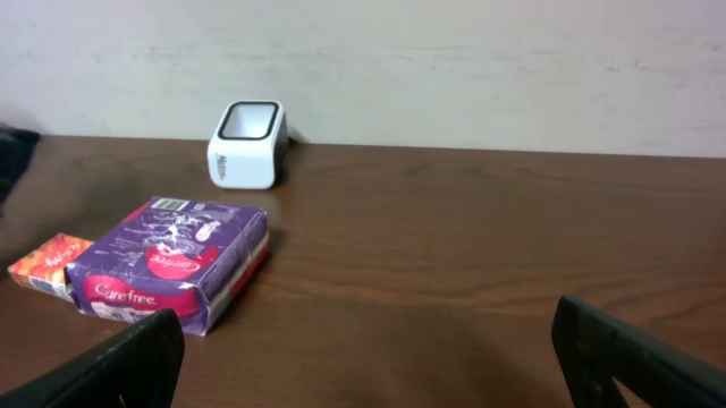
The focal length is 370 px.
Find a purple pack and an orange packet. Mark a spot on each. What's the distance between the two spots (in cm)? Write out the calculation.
Purple pack: at (175, 261), depth ≈ 28.0 cm
Orange packet: at (36, 271), depth ≈ 31.1 cm
Offset in the image plane ≈ 13.5 cm
Depth offset = 31.1 - 28.0 = 3.1 cm
Total distance = √(offset in the image plane² + depth offset²) = √(13.5² + 3.1²) = 13.9 cm
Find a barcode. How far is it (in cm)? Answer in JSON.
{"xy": [167, 203], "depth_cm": 35.2}
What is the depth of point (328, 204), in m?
0.457
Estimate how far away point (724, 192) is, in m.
0.471
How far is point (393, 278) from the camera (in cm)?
34.4
